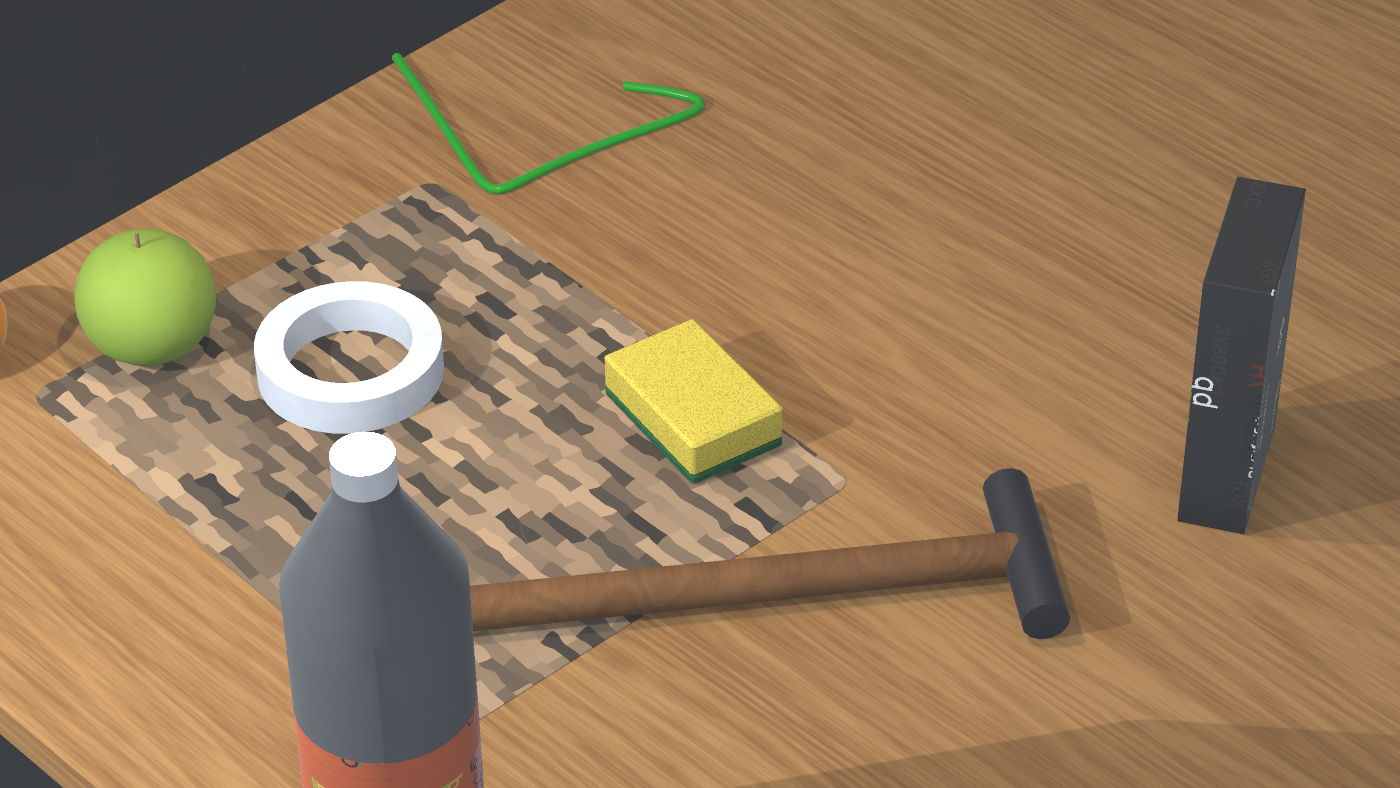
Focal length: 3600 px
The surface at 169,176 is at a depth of 3.37m.
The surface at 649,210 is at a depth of 2.25m.
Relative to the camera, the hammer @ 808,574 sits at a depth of 1.97m.
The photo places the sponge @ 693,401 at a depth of 2.07m.
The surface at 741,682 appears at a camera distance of 1.94m.
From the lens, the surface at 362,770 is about 1.69m away.
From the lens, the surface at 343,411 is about 2.09m away.
